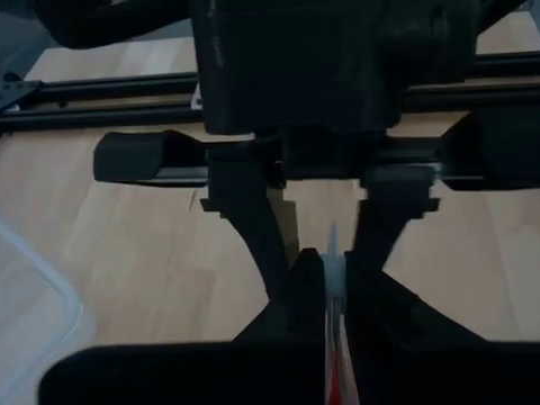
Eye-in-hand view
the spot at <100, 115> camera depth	483 mm.
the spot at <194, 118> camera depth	455 mm.
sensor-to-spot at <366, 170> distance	152 mm.
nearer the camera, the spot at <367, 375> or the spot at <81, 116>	The spot at <367, 375>.
